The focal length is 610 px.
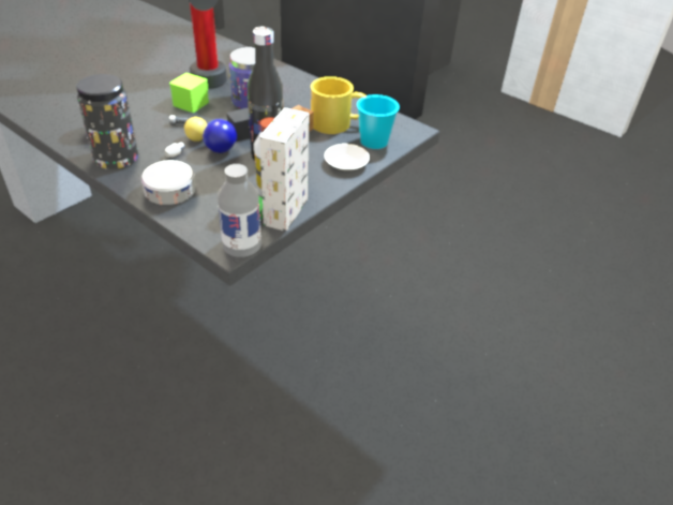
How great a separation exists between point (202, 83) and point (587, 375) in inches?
53.95

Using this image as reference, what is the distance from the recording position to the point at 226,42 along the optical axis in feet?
4.861

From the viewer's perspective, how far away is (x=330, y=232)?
2.257m

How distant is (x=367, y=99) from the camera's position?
1144 mm

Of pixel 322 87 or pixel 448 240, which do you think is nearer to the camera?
pixel 322 87

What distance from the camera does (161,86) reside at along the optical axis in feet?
4.266

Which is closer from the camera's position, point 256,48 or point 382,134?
point 256,48

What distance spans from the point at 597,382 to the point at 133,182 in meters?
1.436

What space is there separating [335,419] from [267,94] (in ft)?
3.207

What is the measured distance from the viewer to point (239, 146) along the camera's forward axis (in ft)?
3.736

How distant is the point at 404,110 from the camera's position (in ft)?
9.299

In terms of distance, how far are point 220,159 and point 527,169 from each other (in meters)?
1.846

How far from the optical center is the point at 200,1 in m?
1.183

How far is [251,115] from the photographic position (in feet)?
3.429

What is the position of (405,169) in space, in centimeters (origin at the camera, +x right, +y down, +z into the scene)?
(29.2, -34.9, 258.4)

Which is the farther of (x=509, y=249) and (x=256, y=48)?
(x=509, y=249)

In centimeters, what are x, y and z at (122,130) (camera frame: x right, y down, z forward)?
(-35.8, -20.4, 102.4)
